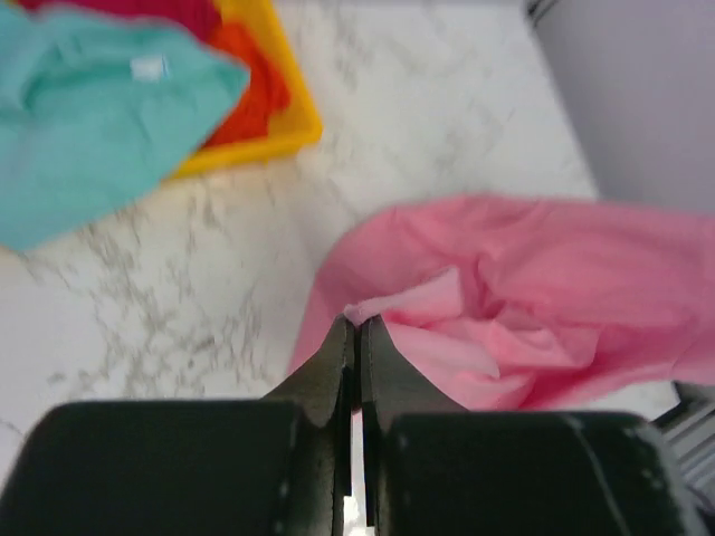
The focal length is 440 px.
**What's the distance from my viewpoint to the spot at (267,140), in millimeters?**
450 mm

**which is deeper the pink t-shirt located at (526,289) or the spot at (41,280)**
the pink t-shirt located at (526,289)

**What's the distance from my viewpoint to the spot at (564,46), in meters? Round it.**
0.76 m

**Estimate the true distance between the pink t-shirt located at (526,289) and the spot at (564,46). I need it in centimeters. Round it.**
53 cm

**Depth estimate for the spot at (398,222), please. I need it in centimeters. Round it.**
54 cm

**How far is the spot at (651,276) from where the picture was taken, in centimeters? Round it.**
41 cm

